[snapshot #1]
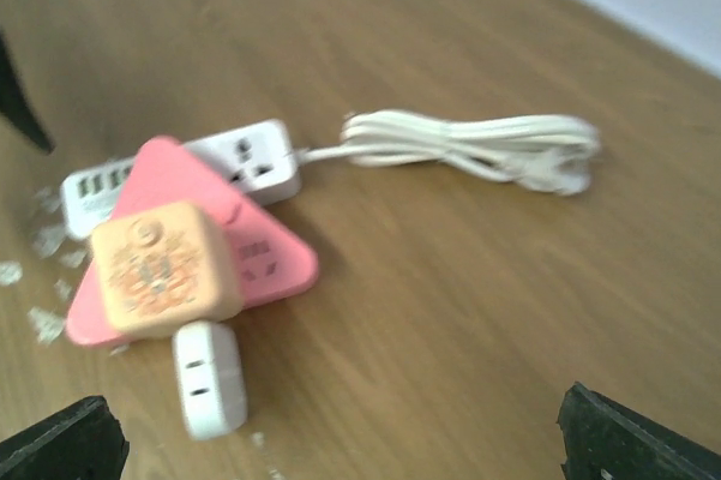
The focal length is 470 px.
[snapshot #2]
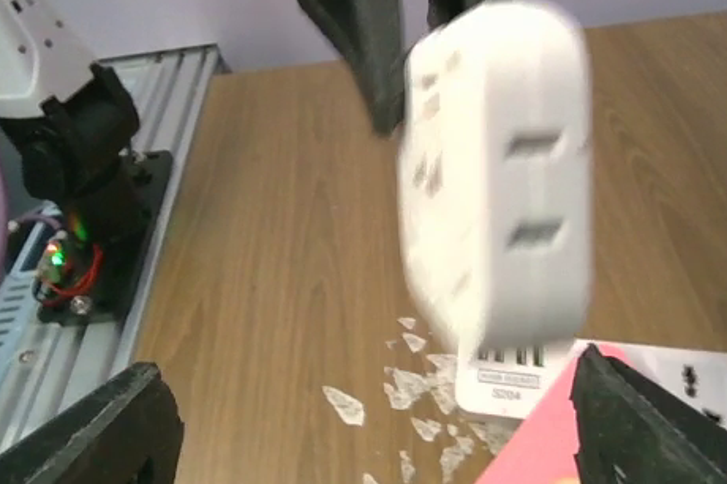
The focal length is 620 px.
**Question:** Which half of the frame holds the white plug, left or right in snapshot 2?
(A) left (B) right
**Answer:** B

